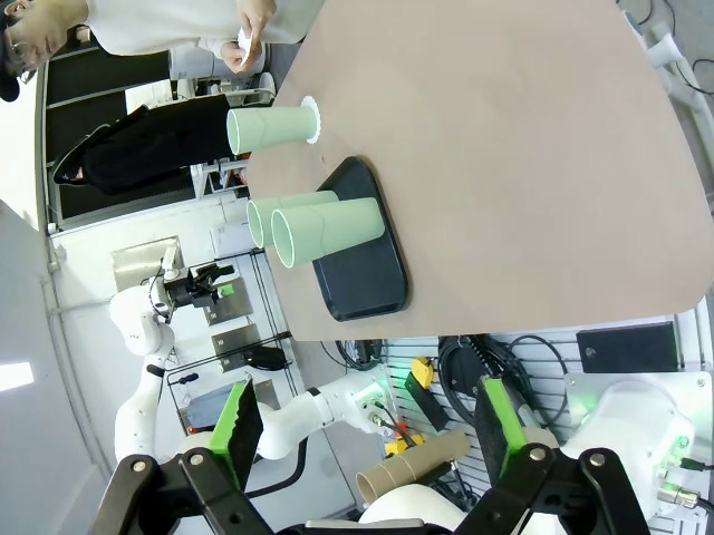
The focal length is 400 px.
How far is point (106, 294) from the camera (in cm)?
376.6
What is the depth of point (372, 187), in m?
0.62
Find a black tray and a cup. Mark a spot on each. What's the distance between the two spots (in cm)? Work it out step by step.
Black tray: pixel (363, 278), depth ~ 73.1 cm
Cup: pixel (308, 233), depth ~ 54.6 cm
Gap across the image ~ 9.8 cm
Depth gap = 73.1 - 54.6 = 18.5 cm
Total distance = sqrt(gap across the image**2 + depth gap**2) = sqrt(9.8**2 + 18.5**2) = 20.9 cm
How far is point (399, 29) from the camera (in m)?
0.46
